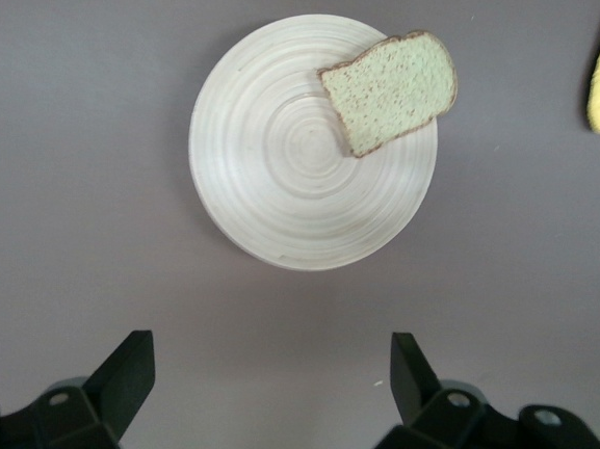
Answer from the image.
[request] From fingertips to the plate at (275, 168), what's the distance?
A) 757 millimeters
B) 356 millimeters
[reply] B
